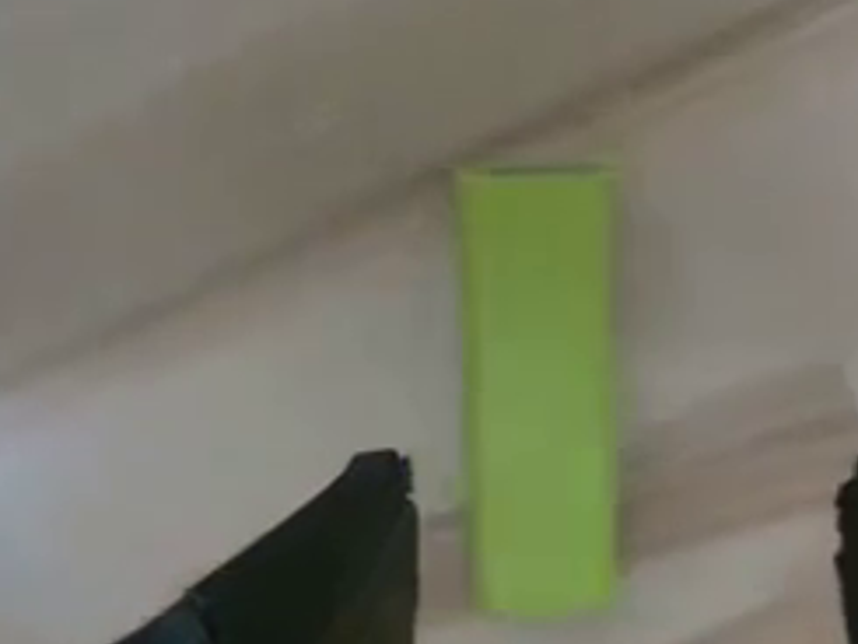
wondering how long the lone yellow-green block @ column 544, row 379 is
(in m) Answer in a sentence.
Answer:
It's about 0.077 m long.
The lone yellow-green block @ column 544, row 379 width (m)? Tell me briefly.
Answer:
0.025 m wide.
